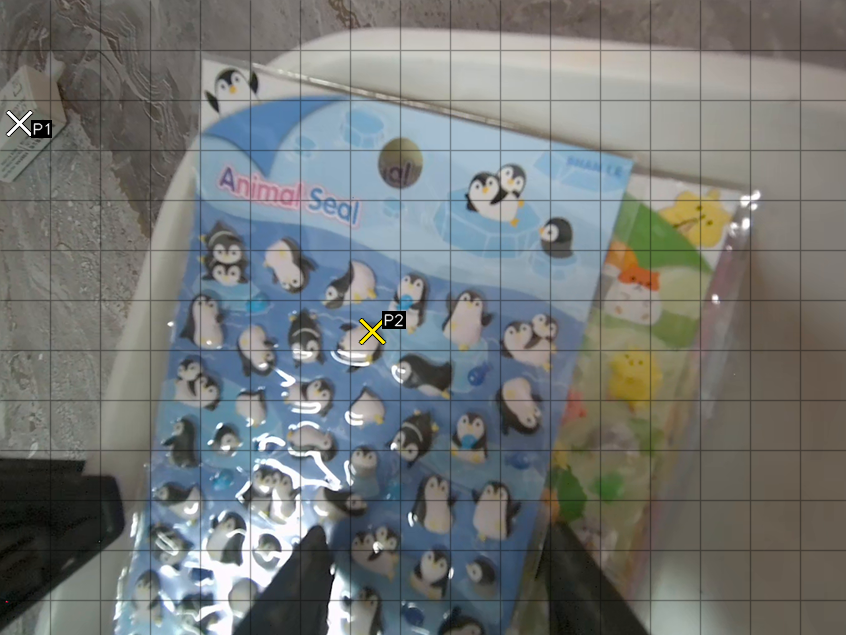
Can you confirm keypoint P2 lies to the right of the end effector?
no
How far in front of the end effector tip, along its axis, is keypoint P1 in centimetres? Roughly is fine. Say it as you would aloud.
eighteen centimetres
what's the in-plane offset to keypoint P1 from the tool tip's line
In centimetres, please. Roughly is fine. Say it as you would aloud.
twenty-three centimetres to the left, seven centimetres up
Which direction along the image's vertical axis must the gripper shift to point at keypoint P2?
up
